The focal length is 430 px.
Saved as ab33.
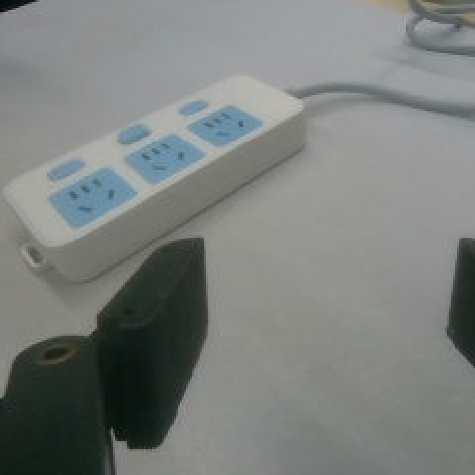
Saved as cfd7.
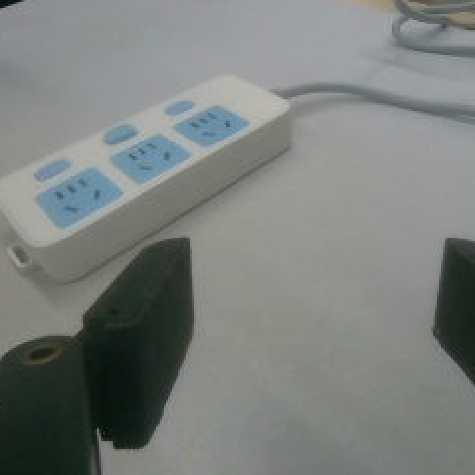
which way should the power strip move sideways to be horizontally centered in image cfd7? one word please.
Right.
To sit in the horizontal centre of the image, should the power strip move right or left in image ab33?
Right.
